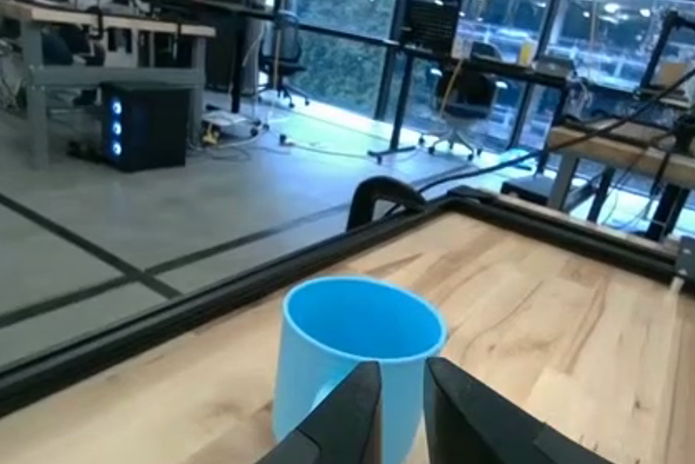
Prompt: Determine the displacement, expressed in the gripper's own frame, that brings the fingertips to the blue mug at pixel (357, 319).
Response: Left: 0.7 cm; down: 7.3 cm; forward: 20.3 cm.

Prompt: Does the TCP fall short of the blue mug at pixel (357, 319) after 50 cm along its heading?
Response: No.

